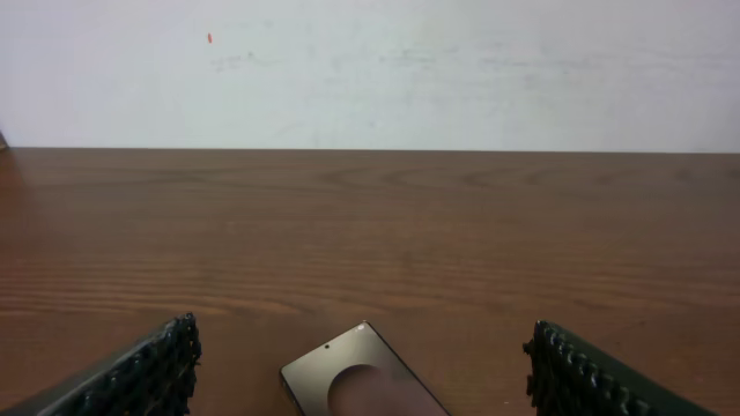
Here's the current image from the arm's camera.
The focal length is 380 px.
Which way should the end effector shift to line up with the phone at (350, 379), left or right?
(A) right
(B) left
B

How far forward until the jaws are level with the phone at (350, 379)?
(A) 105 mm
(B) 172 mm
A

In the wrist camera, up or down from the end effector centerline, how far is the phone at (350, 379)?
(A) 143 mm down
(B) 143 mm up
A

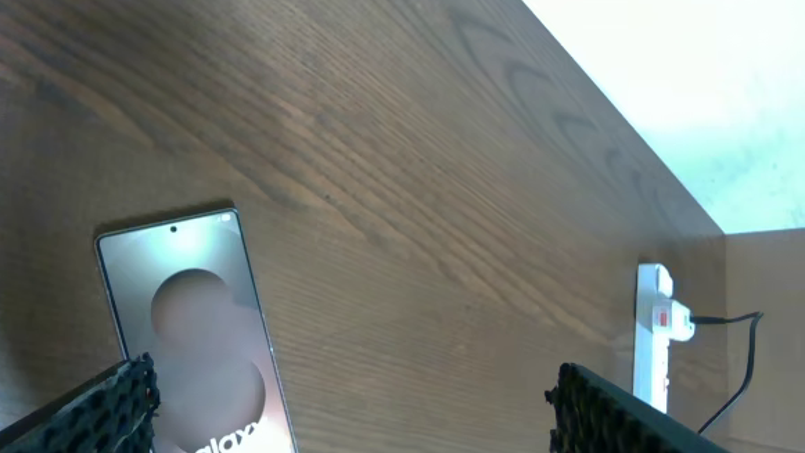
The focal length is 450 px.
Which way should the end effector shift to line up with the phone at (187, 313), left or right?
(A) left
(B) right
A

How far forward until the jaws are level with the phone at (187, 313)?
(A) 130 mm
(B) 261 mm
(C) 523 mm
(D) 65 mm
A

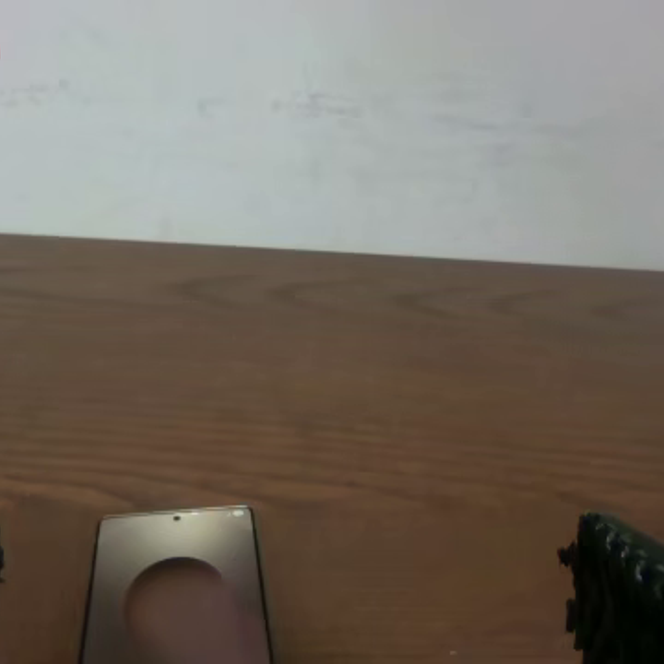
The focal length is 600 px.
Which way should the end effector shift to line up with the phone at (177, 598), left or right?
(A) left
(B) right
A

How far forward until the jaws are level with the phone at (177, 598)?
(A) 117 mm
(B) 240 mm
A

